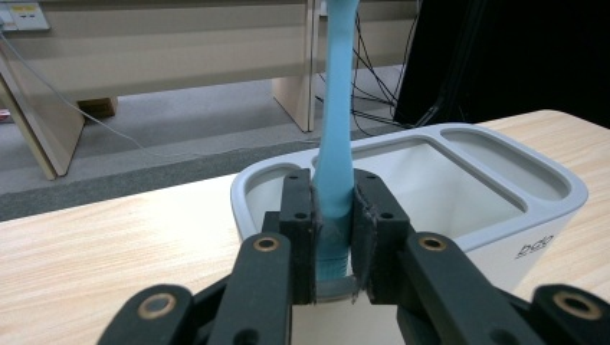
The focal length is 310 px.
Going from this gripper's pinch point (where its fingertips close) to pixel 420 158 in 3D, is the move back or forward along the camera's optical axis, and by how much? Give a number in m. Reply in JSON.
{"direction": "forward", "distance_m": 0.070}

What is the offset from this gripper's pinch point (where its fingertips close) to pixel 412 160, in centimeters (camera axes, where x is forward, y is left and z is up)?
(7.1, -5.4, 1.5)

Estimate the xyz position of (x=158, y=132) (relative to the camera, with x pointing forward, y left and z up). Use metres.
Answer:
(1.663, 0.781, 0.213)

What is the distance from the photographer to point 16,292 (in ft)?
0.70

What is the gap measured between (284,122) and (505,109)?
3.572 ft

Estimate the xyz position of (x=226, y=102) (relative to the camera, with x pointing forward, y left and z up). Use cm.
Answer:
(200.7, 50.5, 45.1)

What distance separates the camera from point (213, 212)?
0.946 feet

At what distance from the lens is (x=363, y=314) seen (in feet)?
0.30

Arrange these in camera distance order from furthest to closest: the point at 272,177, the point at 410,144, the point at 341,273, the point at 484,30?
the point at 484,30
the point at 410,144
the point at 272,177
the point at 341,273

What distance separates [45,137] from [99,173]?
9.27 inches

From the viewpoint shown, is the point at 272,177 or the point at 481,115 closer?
the point at 272,177

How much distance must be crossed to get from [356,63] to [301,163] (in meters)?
1.57

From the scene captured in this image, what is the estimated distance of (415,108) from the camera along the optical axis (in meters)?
1.45

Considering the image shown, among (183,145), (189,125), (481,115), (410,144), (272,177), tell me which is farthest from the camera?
(189,125)

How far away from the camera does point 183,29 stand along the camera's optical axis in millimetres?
1211

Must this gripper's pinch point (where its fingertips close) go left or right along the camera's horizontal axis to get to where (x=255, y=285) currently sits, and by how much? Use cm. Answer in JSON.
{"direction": "left", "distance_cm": 1.9}

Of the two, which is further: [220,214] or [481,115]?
[481,115]

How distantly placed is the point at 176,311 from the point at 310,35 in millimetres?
1522

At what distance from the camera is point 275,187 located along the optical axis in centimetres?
15.4

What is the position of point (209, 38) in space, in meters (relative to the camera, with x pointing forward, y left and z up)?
(1.272, 0.392, 0.552)

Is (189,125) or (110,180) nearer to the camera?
(110,180)

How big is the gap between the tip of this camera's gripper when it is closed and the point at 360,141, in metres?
0.07

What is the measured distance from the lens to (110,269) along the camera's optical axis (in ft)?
0.76

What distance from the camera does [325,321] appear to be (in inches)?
3.46

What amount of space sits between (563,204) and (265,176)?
13.0 centimetres

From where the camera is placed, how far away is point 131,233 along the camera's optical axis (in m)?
0.26

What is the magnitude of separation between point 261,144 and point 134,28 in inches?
28.78
